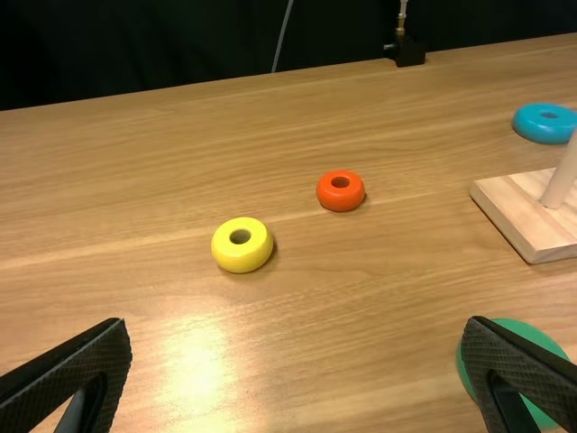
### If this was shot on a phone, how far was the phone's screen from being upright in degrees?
42°

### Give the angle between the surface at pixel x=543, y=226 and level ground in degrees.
4°

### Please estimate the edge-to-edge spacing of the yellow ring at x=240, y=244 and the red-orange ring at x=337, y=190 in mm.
59 mm

